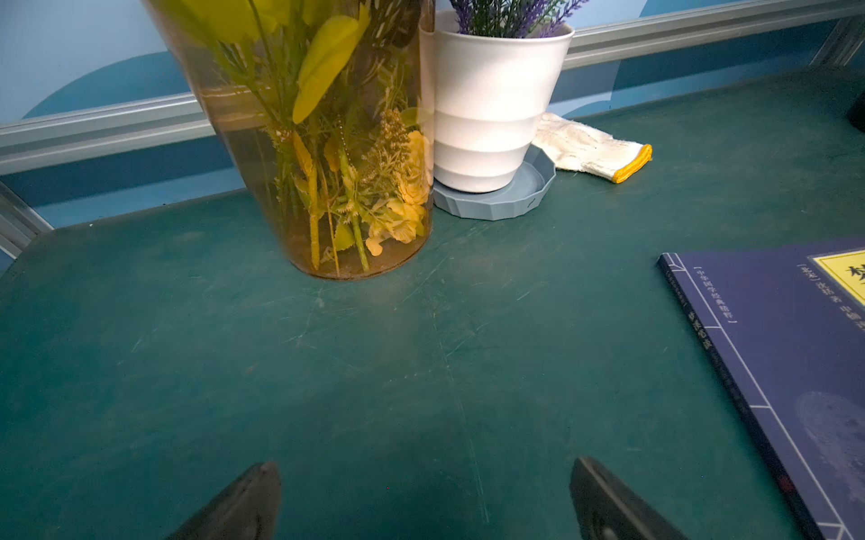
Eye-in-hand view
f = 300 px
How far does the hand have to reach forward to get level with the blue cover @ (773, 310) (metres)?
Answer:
Depth-wise, along the approach, the blue cover @ (773, 310) lies in front of the fingers by 0.102 metres.
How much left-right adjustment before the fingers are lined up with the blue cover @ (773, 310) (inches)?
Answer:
To be in line with the blue cover @ (773, 310), the fingertips should slide 8.7 inches right.
